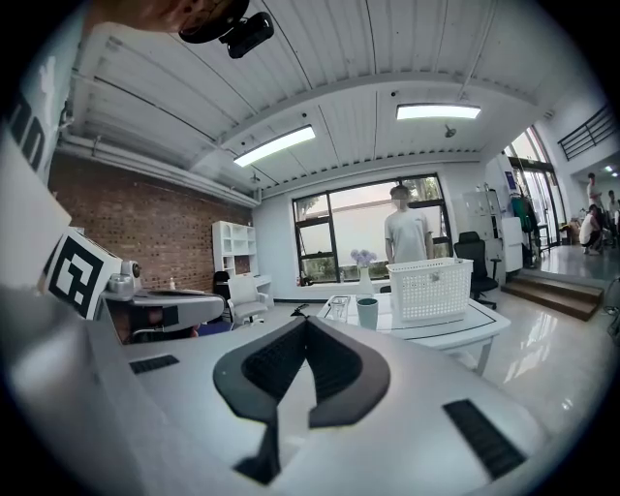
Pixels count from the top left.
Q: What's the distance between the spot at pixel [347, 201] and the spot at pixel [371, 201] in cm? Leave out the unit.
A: 56
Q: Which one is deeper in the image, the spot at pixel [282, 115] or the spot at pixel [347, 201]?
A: spot at pixel [347, 201]
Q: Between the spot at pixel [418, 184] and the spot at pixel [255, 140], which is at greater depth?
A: spot at pixel [418, 184]
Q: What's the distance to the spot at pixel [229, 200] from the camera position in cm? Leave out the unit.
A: 302
